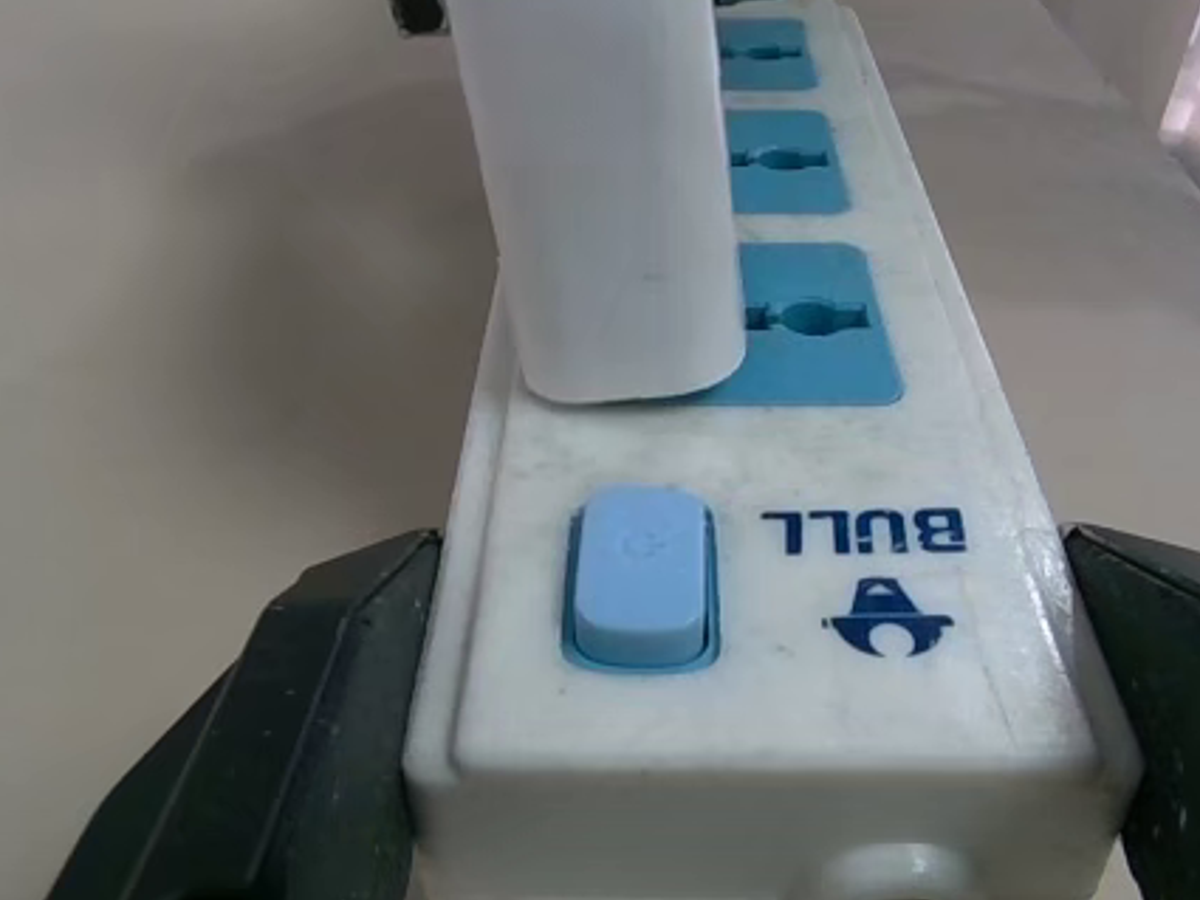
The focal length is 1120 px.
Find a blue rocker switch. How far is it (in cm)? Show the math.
Position in the image: (645, 554)
Opposite edges: (568, 579), (712, 579)
Span in pixels = 712 - 568 = 144 px
Physical span ≈ 1.2 cm
Distance = focal length × physical span / span in pixels = 1120 × 1.2 / 144 = 9.3 cm
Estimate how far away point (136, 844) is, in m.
0.062
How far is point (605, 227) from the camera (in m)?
0.093
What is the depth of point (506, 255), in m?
0.098
